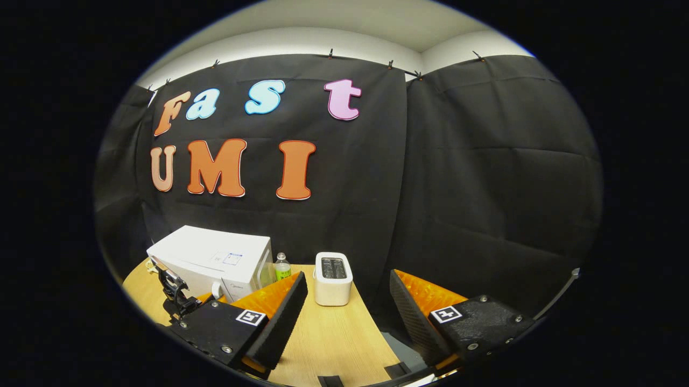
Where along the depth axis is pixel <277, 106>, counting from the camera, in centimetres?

66.1

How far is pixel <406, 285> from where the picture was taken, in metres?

0.116

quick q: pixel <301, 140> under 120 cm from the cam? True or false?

True.

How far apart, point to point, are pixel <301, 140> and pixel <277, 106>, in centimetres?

23.8

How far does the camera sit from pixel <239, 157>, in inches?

26.3

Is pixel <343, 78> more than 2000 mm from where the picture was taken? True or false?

False.

